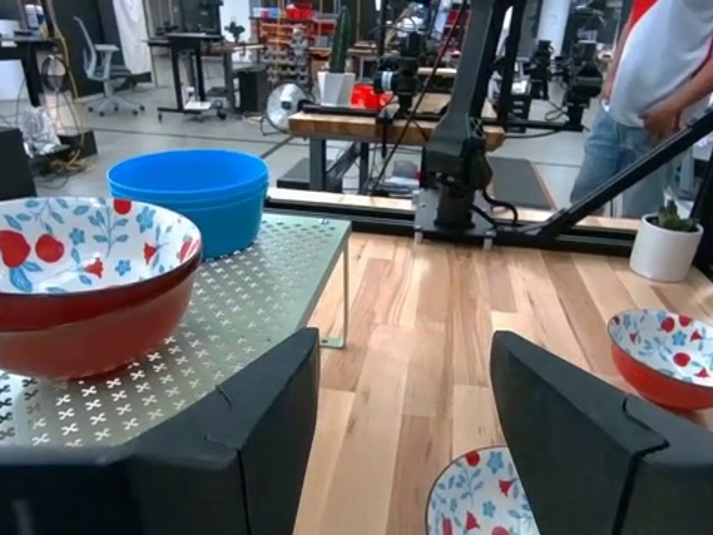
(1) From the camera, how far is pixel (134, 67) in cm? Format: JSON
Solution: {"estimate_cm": 528.6}
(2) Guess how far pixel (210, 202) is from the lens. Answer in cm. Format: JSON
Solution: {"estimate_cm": 33.5}
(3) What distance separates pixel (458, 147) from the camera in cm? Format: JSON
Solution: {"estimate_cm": 69.0}
